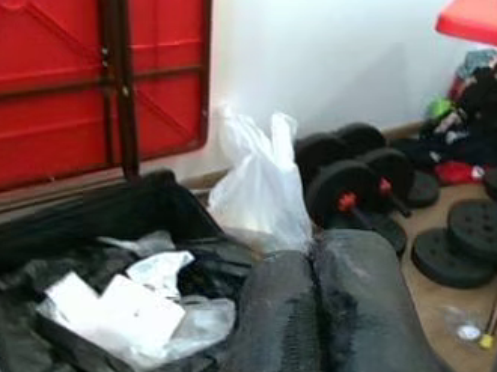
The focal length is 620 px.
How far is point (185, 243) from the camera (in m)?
1.178
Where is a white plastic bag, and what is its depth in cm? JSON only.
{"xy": [256, 202], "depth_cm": 153.0}
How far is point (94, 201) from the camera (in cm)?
114.8
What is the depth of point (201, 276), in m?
1.138
